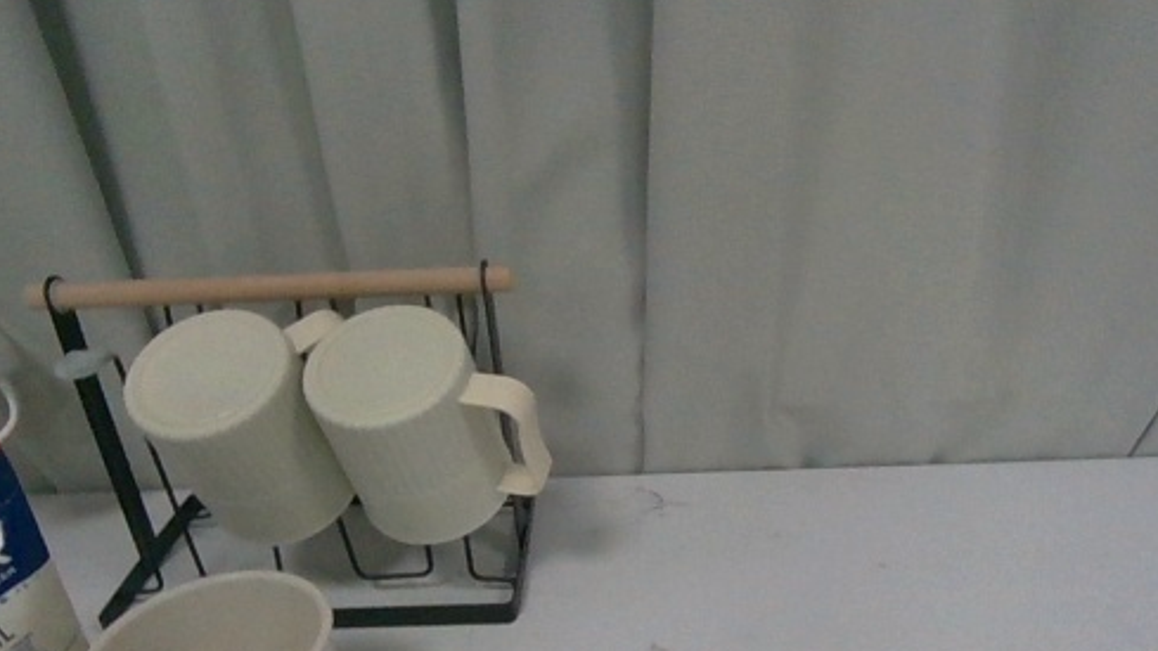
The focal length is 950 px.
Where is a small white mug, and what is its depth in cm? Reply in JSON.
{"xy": [214, 387], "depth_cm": 41.6}
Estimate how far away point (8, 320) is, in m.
0.54
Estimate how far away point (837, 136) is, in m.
0.50
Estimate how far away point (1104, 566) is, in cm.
54.6
